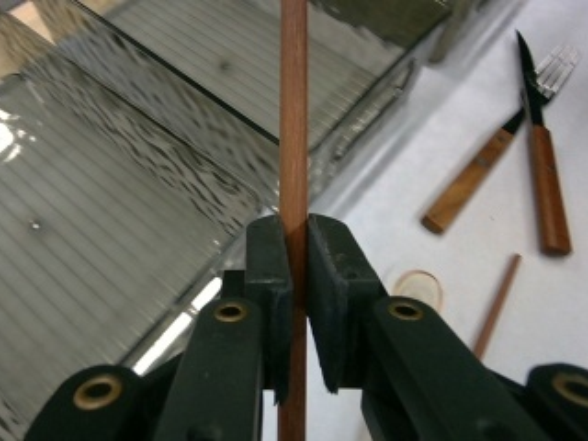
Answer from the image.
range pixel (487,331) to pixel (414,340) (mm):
205
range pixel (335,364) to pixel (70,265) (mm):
215
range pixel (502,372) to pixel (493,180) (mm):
129
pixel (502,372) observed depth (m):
0.23
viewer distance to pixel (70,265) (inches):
9
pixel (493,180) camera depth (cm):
29
